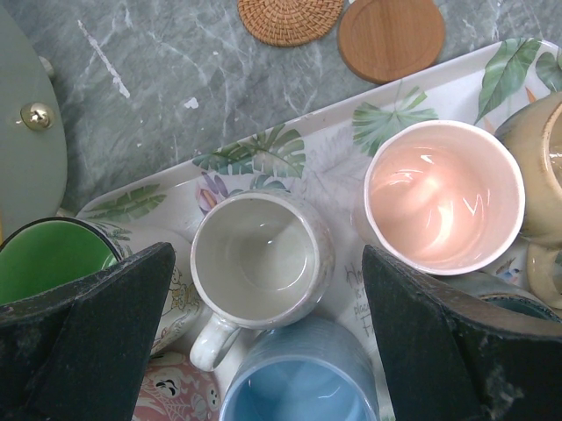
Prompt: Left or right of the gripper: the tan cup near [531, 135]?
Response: Right

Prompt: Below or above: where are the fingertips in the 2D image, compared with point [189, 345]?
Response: Above

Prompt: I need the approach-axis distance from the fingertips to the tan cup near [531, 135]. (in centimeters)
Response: About 8.1 centimeters

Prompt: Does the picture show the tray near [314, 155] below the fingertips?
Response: No

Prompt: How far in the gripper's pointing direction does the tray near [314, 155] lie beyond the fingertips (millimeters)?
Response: About 145 millimeters

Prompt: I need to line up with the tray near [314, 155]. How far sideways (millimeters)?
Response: 26 millimeters to the right

